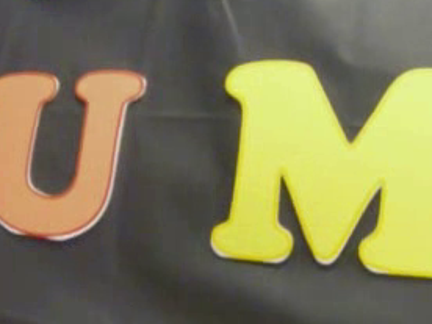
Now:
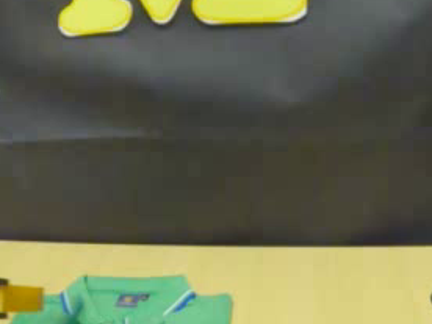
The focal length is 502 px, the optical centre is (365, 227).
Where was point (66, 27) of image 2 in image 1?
[219, 246]
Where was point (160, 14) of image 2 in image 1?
[324, 253]
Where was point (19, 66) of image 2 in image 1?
[159, 269]
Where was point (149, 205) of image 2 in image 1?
out of view
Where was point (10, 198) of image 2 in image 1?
out of view
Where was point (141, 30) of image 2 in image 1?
[302, 266]
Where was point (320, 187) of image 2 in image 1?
out of view
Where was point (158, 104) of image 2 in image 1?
out of view
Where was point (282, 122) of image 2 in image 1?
out of view
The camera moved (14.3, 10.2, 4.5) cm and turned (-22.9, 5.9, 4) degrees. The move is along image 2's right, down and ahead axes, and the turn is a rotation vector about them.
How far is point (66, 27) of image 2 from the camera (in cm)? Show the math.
Same point in image 1: (219, 246)
Lens distortion: too large to triangulate
Depth ≈ 55.6 cm
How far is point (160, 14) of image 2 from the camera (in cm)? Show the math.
Same point in image 1: (324, 253)
Lens distortion: too large to triangulate
Depth ≈ 56.8 cm
